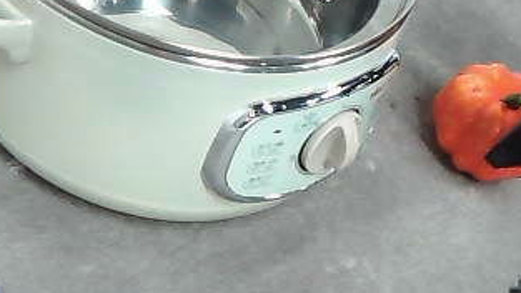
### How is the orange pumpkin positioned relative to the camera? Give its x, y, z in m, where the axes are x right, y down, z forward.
(0.147, -0.035, 0.482)

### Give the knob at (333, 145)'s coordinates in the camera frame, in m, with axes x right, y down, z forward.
(0.038, -0.004, 0.378)

